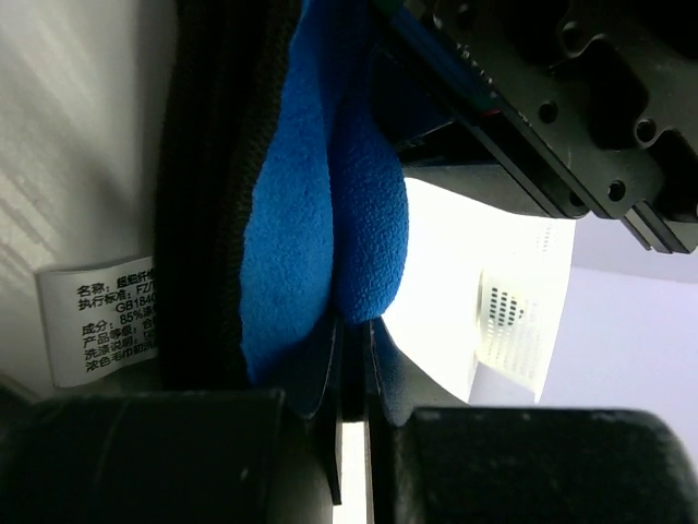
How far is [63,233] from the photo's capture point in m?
0.070

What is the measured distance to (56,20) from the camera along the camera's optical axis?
64 mm

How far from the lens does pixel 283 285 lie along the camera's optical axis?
0.349 ft

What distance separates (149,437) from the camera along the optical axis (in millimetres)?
32

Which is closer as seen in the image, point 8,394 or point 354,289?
point 8,394

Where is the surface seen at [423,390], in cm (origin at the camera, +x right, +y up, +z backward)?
(1.2, -2.3, -8.1)

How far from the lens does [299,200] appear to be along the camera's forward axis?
0.351ft

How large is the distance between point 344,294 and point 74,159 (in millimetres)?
73

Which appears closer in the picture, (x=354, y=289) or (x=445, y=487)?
(x=445, y=487)

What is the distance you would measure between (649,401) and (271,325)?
2.729 feet

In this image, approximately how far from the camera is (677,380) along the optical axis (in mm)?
732

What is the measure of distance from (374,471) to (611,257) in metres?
0.928

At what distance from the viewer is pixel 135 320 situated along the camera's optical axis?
8.9 cm

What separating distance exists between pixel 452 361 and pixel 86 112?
1.500 ft

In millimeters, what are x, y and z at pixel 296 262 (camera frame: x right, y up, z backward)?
(-16, 2, -108)

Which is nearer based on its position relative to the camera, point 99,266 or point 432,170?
point 99,266

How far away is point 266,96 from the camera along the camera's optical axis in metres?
0.094
